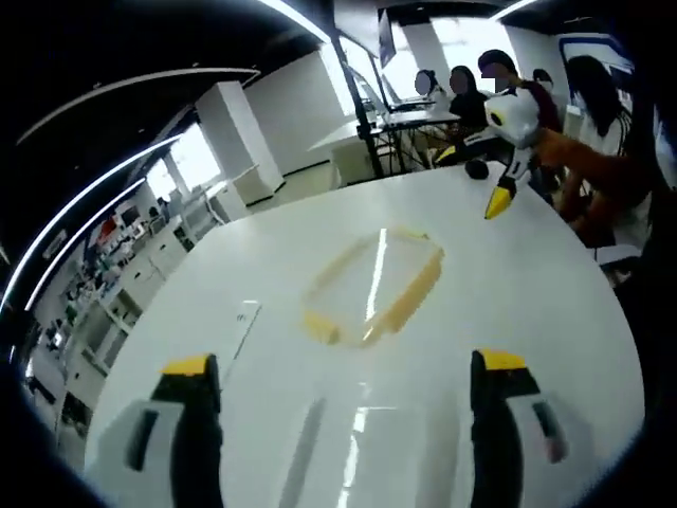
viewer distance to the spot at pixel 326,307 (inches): 13
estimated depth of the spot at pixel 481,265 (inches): 11
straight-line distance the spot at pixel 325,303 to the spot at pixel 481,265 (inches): 9
